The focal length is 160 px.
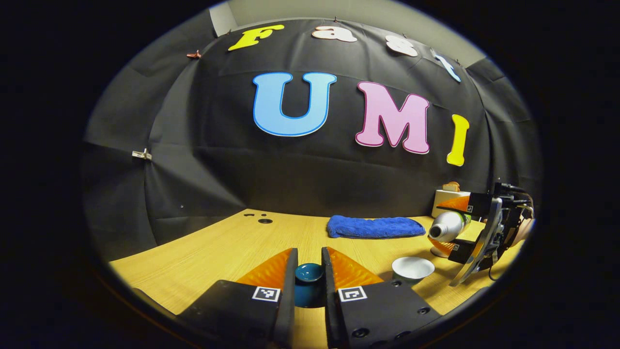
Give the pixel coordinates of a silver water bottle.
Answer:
(448, 226)

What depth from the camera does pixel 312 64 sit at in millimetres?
489

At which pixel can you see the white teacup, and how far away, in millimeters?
[412,268], 183 millimeters

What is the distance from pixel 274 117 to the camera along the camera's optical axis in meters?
0.535

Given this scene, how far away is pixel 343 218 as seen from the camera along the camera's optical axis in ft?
1.926

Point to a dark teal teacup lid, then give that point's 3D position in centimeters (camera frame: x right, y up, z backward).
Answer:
[309,277], at (0.0, -8.8, -10.1)

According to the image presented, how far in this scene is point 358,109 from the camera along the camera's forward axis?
53.0 cm

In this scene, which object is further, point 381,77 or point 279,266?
point 381,77

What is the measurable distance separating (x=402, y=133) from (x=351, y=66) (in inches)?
15.73

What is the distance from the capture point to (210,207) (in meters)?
0.607

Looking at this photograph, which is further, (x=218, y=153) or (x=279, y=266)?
(x=218, y=153)

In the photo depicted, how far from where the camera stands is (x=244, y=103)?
0.522 m

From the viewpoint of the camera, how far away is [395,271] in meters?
0.174

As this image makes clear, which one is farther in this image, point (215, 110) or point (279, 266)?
point (215, 110)

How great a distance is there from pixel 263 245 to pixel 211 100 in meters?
0.699

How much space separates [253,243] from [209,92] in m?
0.730

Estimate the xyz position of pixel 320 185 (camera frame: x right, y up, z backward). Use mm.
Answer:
(43, -26, -611)

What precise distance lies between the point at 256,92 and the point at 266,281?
670 millimetres

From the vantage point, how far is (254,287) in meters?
0.060

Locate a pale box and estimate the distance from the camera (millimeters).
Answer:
(441, 195), 560 millimeters

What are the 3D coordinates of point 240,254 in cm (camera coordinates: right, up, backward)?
(-14.9, -18.3, -27.6)

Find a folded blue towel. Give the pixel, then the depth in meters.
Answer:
(373,227), 0.472 meters

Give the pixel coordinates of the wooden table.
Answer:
(217, 252)
